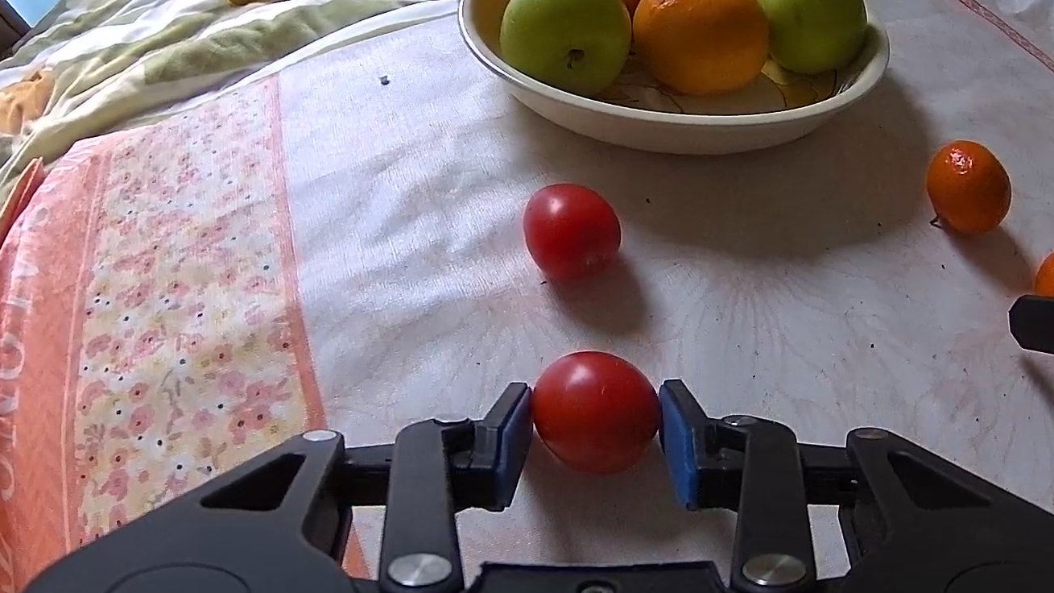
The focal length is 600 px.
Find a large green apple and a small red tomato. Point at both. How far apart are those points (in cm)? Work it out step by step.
Large green apple: at (564, 31), depth ≈ 21.3 cm
Small red tomato: at (595, 408), depth ≈ 13.6 cm
Offset in the image plane ≈ 12.1 cm
Depth offset = 21.3 - 13.6 = 7.7 cm
Straight-line distance = √(offset in the image plane² + depth offset²) = √(12.1² + 7.7²) = 14.3 cm
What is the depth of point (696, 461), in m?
0.10
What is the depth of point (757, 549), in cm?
6.6
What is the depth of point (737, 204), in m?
0.22
